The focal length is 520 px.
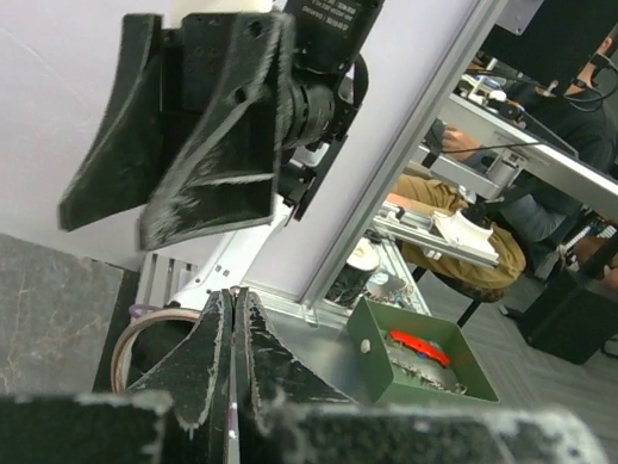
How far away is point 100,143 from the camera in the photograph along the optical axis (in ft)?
0.783

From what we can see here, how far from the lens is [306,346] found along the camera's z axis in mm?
831

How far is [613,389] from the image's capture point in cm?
317.2

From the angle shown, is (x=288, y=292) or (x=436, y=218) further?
(x=436, y=218)

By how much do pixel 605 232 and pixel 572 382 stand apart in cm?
117.8

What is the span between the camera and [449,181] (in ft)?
6.205

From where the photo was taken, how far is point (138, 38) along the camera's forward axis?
0.256 m

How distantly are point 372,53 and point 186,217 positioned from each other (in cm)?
56.4

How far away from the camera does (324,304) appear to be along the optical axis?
0.931 metres

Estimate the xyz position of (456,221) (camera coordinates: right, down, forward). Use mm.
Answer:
(402, -29, 1488)

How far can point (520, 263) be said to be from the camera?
5.359ft

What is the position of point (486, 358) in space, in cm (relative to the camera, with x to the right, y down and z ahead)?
(90.3, 65.4, 278.0)

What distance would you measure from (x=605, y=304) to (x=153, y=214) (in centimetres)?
339.9

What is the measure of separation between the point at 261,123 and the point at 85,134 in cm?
55.4

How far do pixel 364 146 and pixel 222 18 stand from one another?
0.552 metres

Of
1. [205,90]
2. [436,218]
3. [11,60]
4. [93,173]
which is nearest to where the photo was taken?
[93,173]

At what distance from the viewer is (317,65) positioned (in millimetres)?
312

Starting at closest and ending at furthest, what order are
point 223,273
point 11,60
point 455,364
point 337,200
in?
point 223,273 → point 11,60 → point 337,200 → point 455,364

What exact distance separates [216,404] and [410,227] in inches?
55.72

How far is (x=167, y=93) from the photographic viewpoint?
0.273 meters

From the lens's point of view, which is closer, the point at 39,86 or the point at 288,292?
the point at 39,86

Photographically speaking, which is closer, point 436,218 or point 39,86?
point 39,86

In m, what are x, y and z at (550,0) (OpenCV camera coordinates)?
(0.360, -0.349, 0.828)
